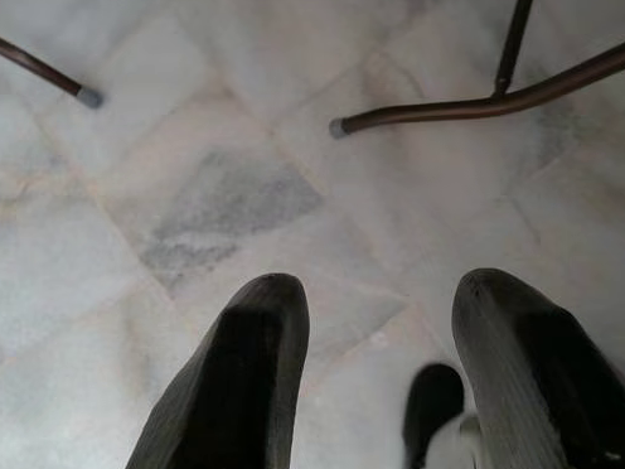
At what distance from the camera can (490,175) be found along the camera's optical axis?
656mm

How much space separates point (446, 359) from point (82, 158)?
563mm

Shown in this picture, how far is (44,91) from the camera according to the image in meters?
0.778

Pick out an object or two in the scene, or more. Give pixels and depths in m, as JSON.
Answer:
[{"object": "tiled floor", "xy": [187, 143], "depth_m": 0.720}]

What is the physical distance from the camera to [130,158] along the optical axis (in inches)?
28.65

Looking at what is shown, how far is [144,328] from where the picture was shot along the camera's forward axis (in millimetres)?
672

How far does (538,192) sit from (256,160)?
0.372 m

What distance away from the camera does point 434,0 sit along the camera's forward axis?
28.88 inches

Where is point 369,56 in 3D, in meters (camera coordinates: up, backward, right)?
(0.247, -0.718, 0.081)

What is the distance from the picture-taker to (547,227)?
0.633 m

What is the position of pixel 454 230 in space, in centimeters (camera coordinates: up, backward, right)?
(0.6, -64.6, 18.2)

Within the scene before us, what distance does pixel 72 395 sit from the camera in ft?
2.189

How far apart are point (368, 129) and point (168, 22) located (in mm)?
344

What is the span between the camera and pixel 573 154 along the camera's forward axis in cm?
65.2

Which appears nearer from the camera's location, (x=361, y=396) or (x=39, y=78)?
(x=361, y=396)

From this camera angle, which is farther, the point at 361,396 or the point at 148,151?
the point at 148,151

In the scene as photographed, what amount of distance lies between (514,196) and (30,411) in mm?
681

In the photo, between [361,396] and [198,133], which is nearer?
[361,396]
